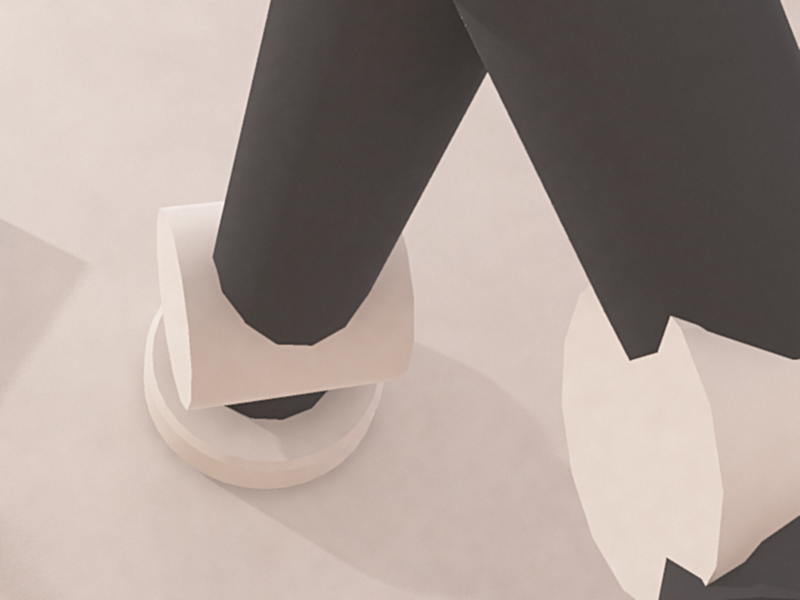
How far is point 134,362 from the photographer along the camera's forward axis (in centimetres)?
79.5

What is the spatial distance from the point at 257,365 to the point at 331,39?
0.274 meters

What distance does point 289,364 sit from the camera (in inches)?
26.55

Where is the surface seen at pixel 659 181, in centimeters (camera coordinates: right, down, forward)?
(6.9, -3.1, 35.5)

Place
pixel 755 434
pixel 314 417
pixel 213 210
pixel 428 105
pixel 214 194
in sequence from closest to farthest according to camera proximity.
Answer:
pixel 755 434, pixel 428 105, pixel 213 210, pixel 314 417, pixel 214 194

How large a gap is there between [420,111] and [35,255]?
1.416 ft

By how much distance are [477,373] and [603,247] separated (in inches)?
18.20

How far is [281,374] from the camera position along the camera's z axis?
0.679m

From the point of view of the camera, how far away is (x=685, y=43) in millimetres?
340

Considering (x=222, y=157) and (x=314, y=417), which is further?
(x=222, y=157)

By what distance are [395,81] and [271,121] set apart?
7.6cm

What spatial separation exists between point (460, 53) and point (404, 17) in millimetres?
31

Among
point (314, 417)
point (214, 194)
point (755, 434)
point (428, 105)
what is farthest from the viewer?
point (214, 194)

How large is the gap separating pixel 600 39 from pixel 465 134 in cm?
58.7

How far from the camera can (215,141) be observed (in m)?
0.883

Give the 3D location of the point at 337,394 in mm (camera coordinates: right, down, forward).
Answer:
(-36, 54, 770)

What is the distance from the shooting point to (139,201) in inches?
33.46

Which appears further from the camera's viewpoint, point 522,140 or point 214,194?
point 214,194

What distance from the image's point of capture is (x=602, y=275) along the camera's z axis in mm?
387

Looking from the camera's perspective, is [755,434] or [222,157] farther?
[222,157]

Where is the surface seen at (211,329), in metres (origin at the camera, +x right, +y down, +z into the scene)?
(-0.091, 0.014, 0.652)

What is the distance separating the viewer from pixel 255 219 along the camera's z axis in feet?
1.849

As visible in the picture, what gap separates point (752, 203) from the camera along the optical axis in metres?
0.357
